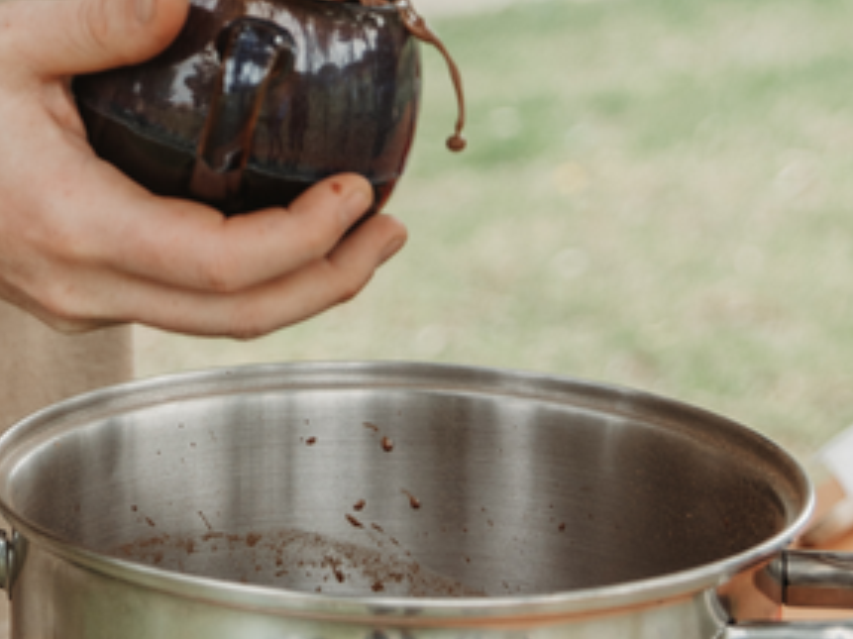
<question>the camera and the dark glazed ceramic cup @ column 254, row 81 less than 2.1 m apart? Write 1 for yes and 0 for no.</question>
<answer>1</answer>
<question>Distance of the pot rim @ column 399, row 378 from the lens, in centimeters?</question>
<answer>~93.1 cm</answer>
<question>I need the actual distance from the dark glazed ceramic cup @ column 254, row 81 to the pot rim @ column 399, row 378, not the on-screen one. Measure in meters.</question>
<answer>~0.153 m</answer>
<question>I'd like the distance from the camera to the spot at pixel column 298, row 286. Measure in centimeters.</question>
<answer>~86.8 cm</answer>
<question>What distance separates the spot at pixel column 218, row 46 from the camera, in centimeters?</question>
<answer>~82.8 cm</answer>
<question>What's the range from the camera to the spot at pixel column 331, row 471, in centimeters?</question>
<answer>~93.4 cm</answer>
